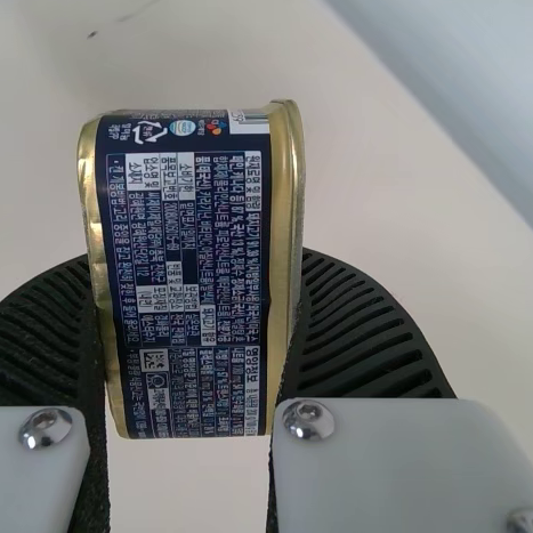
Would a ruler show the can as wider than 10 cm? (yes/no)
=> No.
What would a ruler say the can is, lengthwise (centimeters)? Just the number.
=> 7.7
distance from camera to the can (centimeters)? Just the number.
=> 9.6
